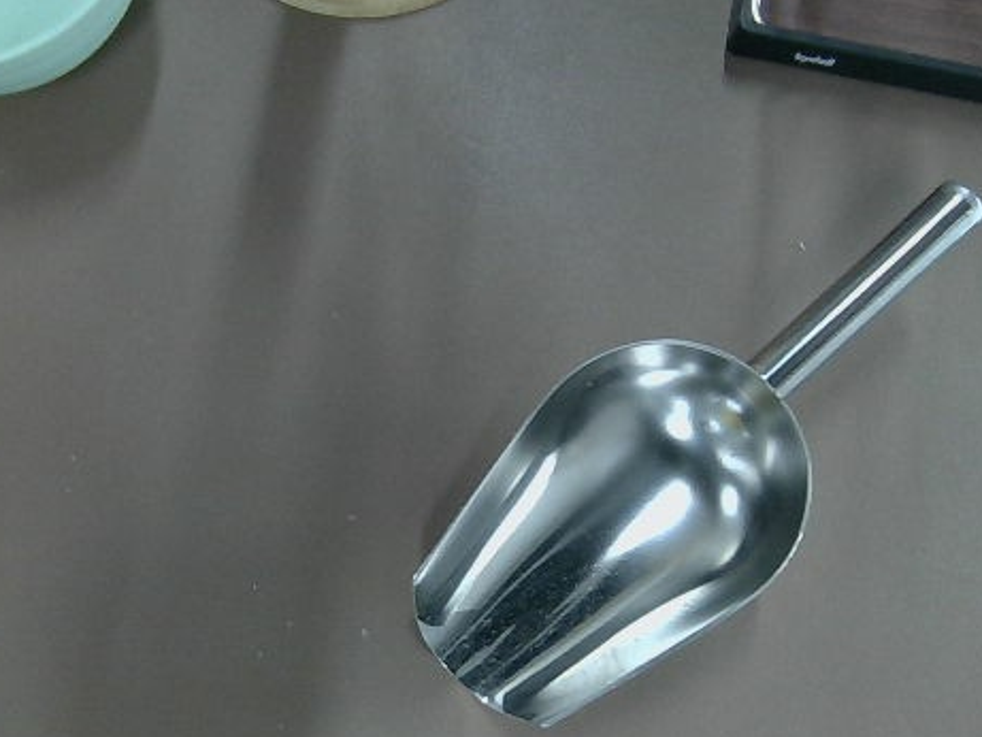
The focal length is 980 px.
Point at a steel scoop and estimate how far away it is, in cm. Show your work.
Location: (618, 527)
Endpoints: (651, 341), (788, 557)
Size in the image = √((788 - 651)² + (557 - 341)²) = 256 px
Physical size ≈ 8.6 cm
Depth = focal length × physical size / size in the image = 980 × 8.6 / 256 = 32.9 cm
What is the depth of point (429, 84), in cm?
38.7
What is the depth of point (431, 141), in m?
0.38
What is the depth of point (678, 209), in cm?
38.3
